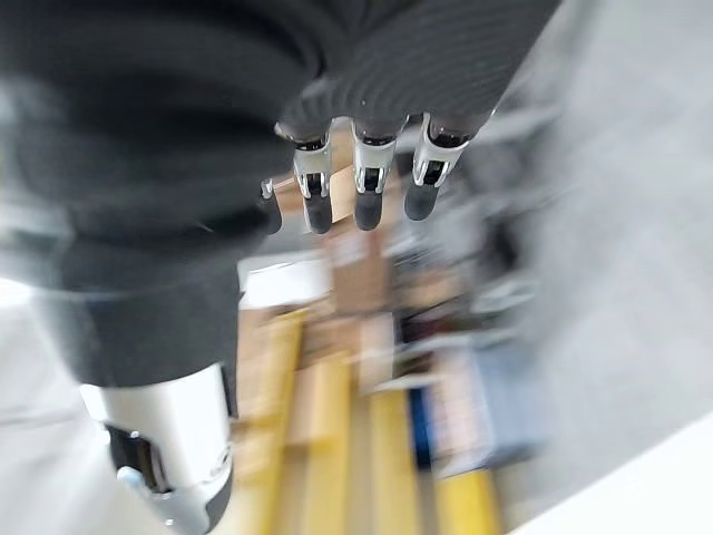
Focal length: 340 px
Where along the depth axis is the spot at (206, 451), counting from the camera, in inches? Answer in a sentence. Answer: Seen from the camera, the spot at (206, 451) lies at a depth of 5.5 inches.
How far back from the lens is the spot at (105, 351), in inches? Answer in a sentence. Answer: Looking through the camera, the spot at (105, 351) is about 2.8 inches away.
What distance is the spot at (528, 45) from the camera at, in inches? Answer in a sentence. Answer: The distance between the lens and the spot at (528, 45) is 2.3 inches.
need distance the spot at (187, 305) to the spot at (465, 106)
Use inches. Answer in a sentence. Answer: Going straight from the spot at (187, 305) to the spot at (465, 106) covers 2.8 inches.
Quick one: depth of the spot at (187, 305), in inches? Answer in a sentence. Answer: The distance between the lens and the spot at (187, 305) is 2.9 inches.
